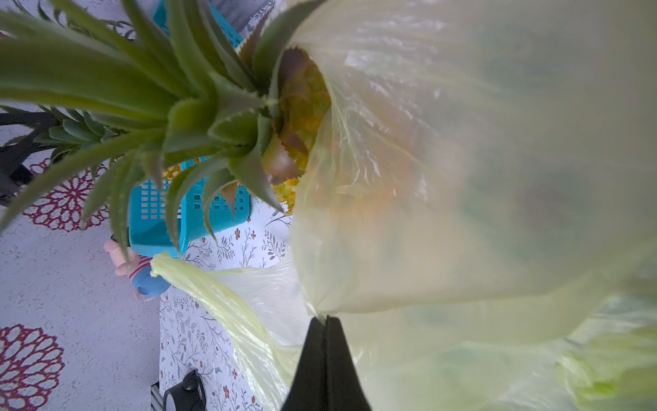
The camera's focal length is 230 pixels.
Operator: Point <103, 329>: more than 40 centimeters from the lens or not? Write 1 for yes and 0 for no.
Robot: 1
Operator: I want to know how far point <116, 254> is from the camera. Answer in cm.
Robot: I'd say 51.4 centimeters.
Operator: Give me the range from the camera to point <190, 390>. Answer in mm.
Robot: Close to 447 millimeters.
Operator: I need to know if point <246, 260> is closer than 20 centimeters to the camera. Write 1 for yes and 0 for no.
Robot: 0
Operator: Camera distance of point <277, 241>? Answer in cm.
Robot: Depth: 31.8 centimeters.
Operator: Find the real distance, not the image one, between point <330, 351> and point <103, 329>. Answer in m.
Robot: The distance is about 0.802 meters.
